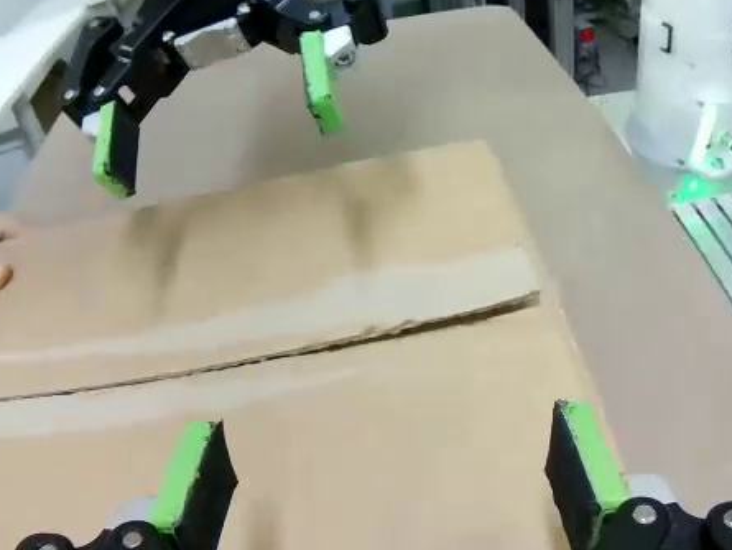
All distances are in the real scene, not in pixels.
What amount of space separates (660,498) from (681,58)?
0.587 metres

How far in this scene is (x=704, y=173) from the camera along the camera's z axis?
1.967 ft

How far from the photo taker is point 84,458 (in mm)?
202

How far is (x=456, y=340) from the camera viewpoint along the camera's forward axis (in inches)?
8.55

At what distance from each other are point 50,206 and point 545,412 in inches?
20.85

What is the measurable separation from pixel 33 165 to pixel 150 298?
0.481 metres

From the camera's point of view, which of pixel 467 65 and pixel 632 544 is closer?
pixel 632 544

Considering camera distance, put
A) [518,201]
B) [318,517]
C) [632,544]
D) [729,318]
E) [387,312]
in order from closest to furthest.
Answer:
1. [632,544]
2. [318,517]
3. [387,312]
4. [729,318]
5. [518,201]

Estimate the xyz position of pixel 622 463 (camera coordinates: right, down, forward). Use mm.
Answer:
(129, 95, 271)

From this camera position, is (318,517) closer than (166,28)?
Yes

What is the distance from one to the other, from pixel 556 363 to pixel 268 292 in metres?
0.121

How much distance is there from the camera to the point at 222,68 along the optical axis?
688mm

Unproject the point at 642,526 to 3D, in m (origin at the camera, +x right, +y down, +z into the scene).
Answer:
(0.049, 0.044, 0.091)

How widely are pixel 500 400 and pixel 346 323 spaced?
68 millimetres

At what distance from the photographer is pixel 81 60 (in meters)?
0.256

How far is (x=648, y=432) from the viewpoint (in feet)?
0.918

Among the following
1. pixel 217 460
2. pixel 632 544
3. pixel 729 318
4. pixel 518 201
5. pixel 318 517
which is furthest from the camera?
pixel 518 201

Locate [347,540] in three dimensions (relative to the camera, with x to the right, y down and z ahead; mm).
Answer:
(-5, 81, 168)

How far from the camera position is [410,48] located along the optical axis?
63.8 cm

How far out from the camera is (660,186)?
1.973 feet

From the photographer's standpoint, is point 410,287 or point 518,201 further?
point 518,201

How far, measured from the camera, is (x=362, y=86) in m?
0.587

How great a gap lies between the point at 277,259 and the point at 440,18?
548 mm
